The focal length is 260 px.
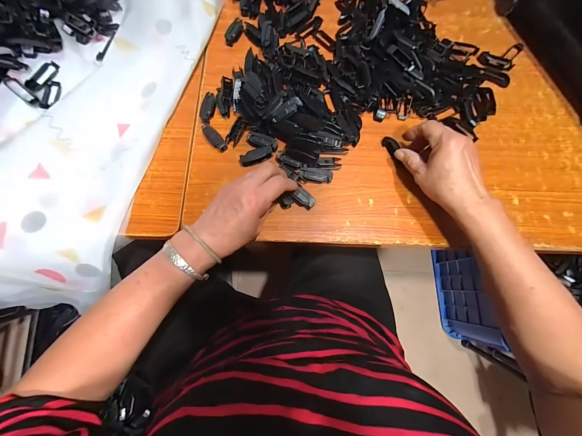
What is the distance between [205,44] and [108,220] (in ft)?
1.049

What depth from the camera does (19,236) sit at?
36.3cm

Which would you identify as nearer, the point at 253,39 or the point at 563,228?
the point at 563,228

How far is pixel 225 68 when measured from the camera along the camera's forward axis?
1.497 ft

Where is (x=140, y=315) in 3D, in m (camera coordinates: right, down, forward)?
(-0.157, 0.102, 0.271)

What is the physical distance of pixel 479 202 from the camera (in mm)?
297

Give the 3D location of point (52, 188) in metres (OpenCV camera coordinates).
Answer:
(-0.347, -0.043, 0.379)

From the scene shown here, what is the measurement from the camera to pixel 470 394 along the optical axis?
0.812 meters

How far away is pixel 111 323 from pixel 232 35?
46.4 cm

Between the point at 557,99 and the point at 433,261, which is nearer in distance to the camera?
the point at 557,99

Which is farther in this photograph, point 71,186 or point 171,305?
point 71,186

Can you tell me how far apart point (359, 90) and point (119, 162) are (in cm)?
38.9

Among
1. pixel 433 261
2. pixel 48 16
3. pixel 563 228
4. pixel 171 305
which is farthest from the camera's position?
pixel 433 261

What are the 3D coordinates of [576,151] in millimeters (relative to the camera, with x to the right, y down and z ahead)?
(444, -103, 405)

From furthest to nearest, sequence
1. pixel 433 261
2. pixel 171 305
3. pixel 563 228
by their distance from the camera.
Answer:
pixel 433 261 → pixel 563 228 → pixel 171 305

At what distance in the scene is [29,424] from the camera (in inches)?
8.31

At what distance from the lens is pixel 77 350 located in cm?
25.5

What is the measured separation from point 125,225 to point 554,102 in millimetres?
704

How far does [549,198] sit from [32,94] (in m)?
0.789

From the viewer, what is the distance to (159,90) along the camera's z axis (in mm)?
419

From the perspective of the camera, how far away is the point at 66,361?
0.823 feet

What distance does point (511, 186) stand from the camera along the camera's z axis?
0.393 m

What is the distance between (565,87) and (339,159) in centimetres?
39.9
